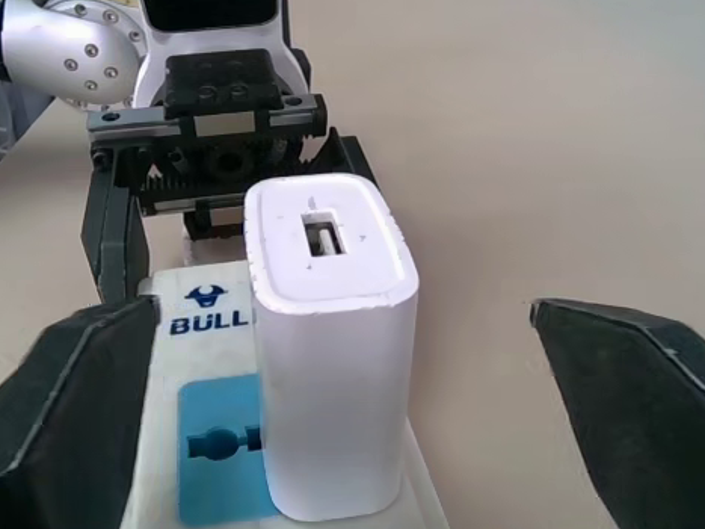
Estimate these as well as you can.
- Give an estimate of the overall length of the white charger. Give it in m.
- 0.064 m
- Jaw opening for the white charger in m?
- 0.025 m
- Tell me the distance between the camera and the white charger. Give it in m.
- 0.098 m
